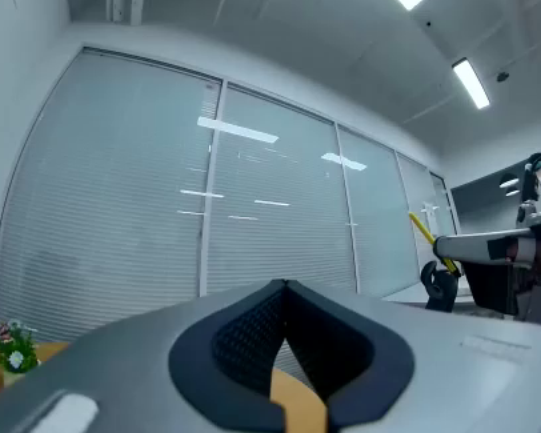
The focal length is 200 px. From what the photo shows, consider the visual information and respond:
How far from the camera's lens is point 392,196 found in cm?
190.9

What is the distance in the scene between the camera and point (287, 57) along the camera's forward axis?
1.58m

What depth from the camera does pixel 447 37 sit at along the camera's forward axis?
4.543 feet

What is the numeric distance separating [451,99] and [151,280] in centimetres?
433.0

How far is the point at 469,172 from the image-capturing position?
2798 millimetres

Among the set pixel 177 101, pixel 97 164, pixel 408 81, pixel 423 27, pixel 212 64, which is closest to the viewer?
pixel 97 164

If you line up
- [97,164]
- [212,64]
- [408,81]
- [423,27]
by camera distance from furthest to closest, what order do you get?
1. [408,81]
2. [423,27]
3. [212,64]
4. [97,164]

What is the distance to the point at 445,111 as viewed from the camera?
2.50 m

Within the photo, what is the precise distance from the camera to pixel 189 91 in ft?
3.59

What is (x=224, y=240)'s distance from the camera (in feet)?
3.45

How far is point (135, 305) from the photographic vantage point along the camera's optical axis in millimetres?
804

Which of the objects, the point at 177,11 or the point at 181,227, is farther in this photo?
the point at 177,11

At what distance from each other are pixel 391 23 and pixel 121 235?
3.06 meters

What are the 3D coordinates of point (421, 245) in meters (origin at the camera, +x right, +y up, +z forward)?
(1.777, -0.398, 2.043)

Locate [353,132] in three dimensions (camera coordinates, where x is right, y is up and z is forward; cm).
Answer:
(83.2, 82.6, 179.0)

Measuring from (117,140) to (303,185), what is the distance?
1.15m

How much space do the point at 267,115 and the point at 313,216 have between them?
31.52 inches

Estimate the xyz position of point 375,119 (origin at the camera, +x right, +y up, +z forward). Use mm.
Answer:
(1295, 1181, 2110)

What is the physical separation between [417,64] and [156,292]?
3.57 metres

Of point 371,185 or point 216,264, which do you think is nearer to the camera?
point 216,264

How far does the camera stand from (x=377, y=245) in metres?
1.62

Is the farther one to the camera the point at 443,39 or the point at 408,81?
the point at 408,81

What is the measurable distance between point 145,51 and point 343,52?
209.4 cm
